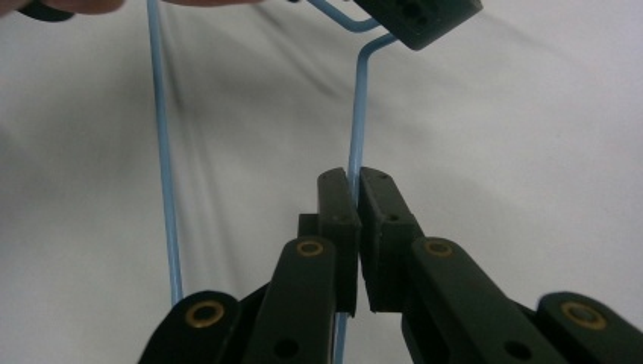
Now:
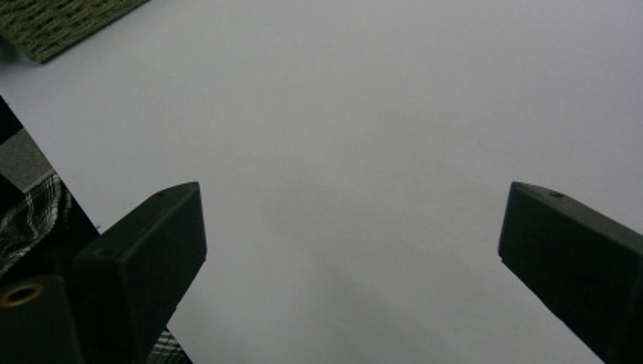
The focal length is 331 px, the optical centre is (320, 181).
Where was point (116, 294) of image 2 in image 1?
on the gripper
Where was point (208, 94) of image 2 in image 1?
[129, 249]
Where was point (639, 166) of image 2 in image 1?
out of view
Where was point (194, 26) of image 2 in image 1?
[102, 76]
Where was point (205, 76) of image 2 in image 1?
[123, 203]
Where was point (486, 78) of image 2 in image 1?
[626, 282]
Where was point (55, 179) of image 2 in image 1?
out of view
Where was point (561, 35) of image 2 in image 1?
out of view
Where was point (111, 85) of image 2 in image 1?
out of view
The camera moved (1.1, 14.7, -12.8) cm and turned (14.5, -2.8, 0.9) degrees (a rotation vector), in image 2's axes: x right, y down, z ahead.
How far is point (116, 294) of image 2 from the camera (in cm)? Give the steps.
In image 1: it moves with the camera, so can't triangulate
Depth by eye ≈ 6.0 cm
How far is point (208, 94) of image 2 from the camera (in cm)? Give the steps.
In image 1: (129, 249)
Lens distortion: small
With the camera's turn undone = (129, 249) rotated by (-14.5, 2.8, -0.9) degrees = (136, 343)
Shift in y = 343 − 94 = 249 px
Pixels from centre = 343 − 181 = 162 px
Depth = (focal length × move down − pixels from centre × move ahead) ÷ shift = (331 × 14.7 − 162 × (-12.8)) ÷ 249 = (4865.7 − (-2073.6)) ÷ 249 = 6939.3 ÷ 249 = 27.9 cm
